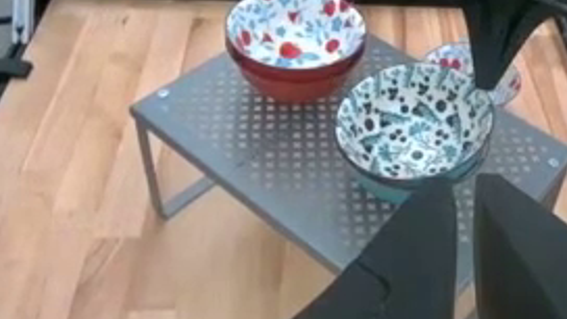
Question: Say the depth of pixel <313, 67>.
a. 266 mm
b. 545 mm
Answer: b

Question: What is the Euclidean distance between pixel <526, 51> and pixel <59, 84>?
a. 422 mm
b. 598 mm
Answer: b

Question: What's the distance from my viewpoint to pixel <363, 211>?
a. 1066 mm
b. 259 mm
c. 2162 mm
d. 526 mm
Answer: d

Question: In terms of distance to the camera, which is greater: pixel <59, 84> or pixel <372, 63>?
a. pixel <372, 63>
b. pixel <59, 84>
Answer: b

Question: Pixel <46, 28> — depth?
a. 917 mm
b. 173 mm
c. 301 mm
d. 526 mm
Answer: a

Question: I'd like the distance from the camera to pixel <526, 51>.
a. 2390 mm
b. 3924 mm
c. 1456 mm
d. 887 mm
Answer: d

